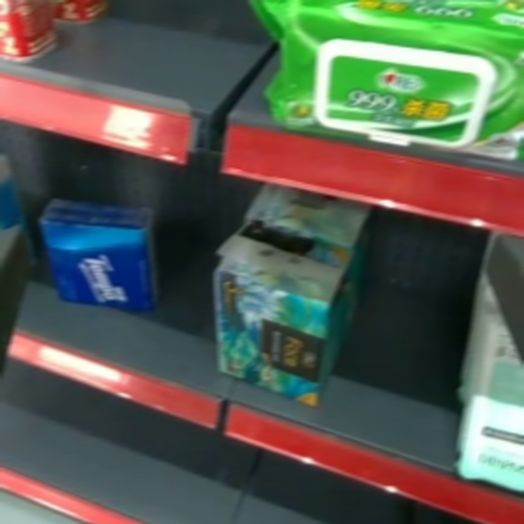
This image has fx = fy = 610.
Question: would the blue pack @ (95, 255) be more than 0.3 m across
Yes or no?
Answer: No

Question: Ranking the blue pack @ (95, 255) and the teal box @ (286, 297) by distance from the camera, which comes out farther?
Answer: blue pack

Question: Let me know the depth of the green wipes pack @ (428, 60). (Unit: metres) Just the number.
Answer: 0.384

